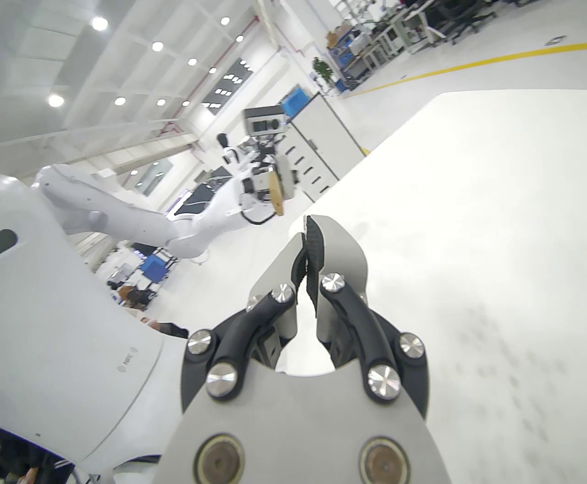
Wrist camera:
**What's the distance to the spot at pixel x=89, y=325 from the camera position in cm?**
29.4 centimetres or so.

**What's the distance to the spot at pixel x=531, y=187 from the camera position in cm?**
24.4 centimetres or so.

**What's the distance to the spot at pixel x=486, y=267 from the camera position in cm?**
22.5 centimetres or so.

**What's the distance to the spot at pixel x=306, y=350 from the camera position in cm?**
33.0 centimetres or so.

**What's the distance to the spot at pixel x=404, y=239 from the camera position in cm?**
34.0 centimetres or so.

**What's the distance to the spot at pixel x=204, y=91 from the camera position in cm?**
556.1 centimetres or so.

